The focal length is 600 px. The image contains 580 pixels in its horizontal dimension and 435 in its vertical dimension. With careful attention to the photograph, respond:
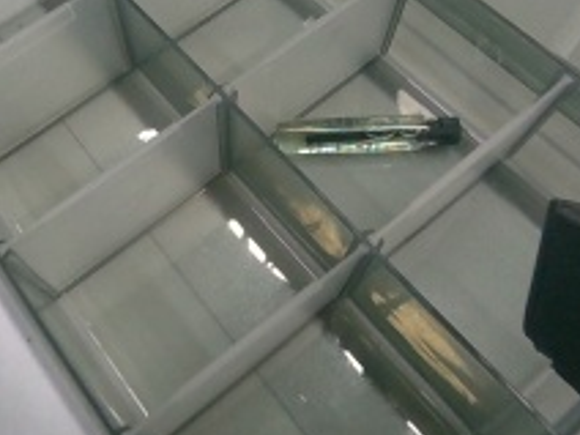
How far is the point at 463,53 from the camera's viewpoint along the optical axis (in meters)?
0.20

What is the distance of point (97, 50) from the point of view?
0.17m

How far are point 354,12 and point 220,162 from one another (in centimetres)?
5.3

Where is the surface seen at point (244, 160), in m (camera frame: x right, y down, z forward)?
(-0.012, -0.015, 0.156)

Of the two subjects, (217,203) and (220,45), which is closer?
(217,203)

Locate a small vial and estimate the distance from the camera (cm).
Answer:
[365,132], 17.8 cm

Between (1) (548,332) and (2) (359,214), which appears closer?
(1) (548,332)

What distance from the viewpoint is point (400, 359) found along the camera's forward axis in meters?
0.16

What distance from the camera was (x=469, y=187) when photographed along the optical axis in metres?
0.18

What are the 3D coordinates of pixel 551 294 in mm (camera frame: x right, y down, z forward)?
(37, 11, 94)

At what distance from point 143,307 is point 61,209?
0.04 metres

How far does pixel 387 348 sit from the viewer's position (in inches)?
6.34

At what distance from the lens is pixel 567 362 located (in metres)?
0.09

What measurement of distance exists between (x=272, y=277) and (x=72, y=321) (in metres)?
0.06

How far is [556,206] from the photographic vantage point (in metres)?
0.09

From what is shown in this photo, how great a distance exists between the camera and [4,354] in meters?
0.15

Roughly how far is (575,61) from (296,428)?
14.2 centimetres

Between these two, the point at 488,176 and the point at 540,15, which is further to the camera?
the point at 540,15
